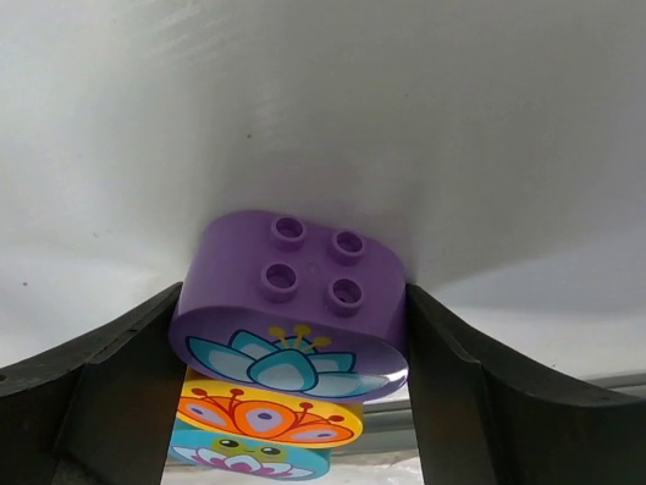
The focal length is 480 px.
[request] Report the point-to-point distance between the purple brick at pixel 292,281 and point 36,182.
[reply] Best guess: 0.080 m.
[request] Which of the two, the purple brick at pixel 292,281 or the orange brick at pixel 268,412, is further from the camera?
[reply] The orange brick is the more distant one.
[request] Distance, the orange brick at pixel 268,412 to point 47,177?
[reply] roughly 0.093 m
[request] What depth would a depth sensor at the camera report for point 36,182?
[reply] Point 36,182 sits about 0.132 m away.
